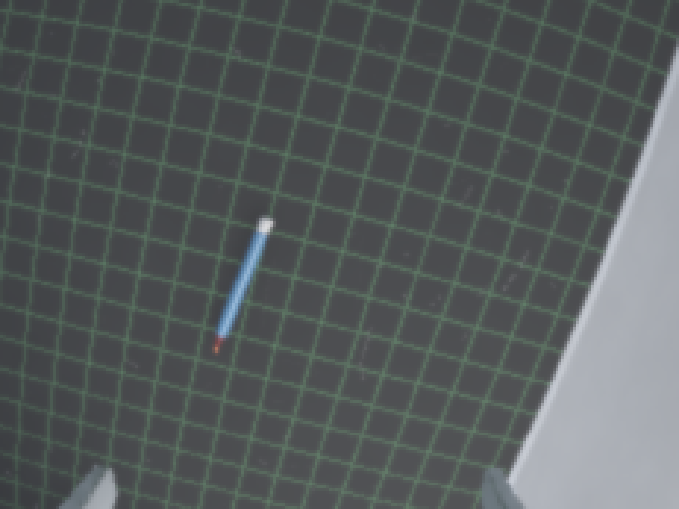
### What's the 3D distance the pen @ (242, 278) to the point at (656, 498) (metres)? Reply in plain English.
The point at (656, 498) lies at a distance from the pen @ (242, 278) of about 0.610 meters.

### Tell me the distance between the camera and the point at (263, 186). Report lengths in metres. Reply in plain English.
The camera depth at the point at (263, 186) is 0.410 meters.

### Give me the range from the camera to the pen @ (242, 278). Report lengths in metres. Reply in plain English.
The pen @ (242, 278) has a depth from the camera of 0.417 meters.

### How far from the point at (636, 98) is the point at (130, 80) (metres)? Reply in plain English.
The distance of the point at (130, 80) from the point at (636, 98) is about 0.292 meters.

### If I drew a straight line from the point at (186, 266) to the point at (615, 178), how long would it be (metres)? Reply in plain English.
As the crow flies, the point at (186, 266) to the point at (615, 178) is 0.261 meters.

